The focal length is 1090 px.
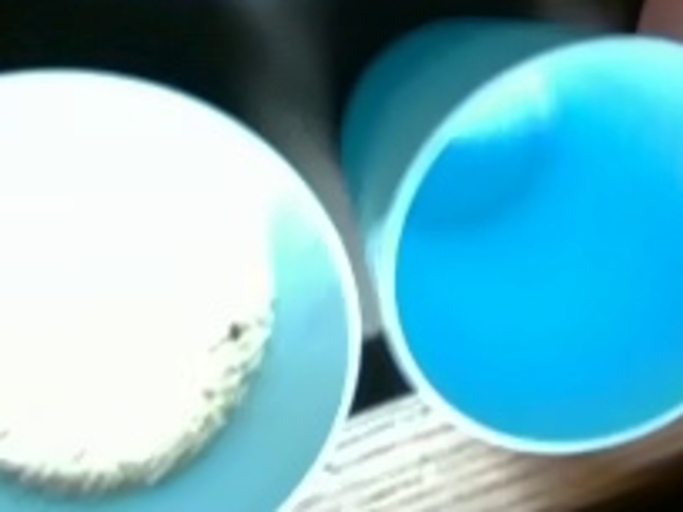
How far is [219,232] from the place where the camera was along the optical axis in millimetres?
244

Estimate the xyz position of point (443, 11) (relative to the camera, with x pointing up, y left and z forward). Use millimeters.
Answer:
(57, -23, 255)

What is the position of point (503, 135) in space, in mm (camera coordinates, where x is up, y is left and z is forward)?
(29, -39, 268)

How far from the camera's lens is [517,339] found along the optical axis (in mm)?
236

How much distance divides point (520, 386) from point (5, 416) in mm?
121

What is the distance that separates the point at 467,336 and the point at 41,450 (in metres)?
0.107

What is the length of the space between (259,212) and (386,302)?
0.180 feet

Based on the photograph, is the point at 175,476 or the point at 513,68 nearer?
the point at 513,68

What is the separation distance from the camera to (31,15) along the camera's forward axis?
234 mm

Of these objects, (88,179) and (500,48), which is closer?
(500,48)

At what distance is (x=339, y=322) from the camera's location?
229 millimetres

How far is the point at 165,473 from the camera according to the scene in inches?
10.44

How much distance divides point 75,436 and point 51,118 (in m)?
0.090

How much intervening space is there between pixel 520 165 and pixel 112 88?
116 mm

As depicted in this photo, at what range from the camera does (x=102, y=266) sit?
0.245m

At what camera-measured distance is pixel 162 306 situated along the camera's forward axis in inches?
9.97

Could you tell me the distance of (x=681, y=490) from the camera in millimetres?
327

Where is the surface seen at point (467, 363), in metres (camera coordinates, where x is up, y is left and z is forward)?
(-0.022, -0.025, 0.225)

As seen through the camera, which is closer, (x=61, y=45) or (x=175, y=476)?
(x=61, y=45)

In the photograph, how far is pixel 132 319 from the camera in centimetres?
25.3

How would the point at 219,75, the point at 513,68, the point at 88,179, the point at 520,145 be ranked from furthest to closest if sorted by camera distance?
the point at 520,145 → the point at 219,75 → the point at 88,179 → the point at 513,68

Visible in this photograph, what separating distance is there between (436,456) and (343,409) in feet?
0.258

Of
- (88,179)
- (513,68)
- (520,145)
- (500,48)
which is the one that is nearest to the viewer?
(513,68)
